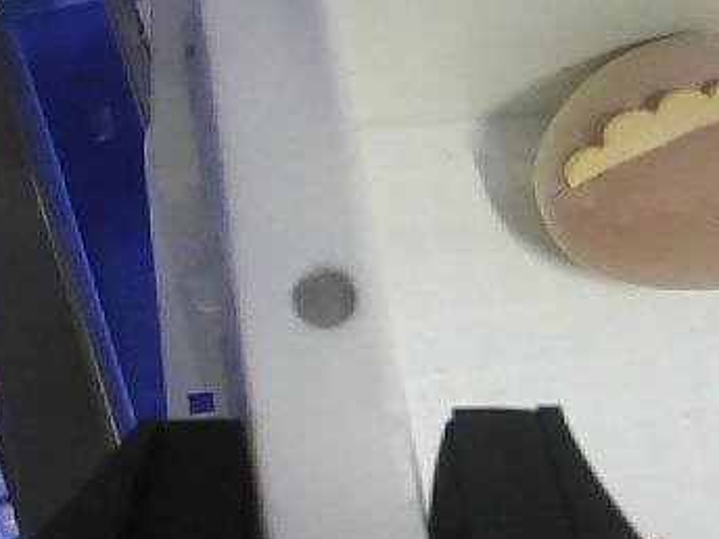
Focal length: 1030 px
Input: Please estimate how far point (715, 372) lies from the pink bun @ (690, 163).
Output: Approx. 8 centimeters.
Input: For this image, determine the depth of point (711, 28).
Output: Approx. 31 centimeters.
Input: what depth is point (379, 510) at
Output: Approx. 9 centimeters.
Input: What's the distance from my viewpoint to the pink bun @ (690, 163)?
Output: Approx. 29 centimeters.
Input: Verify: point (270, 149) has smaller depth from the camera than point (715, 372).
Output: Yes.
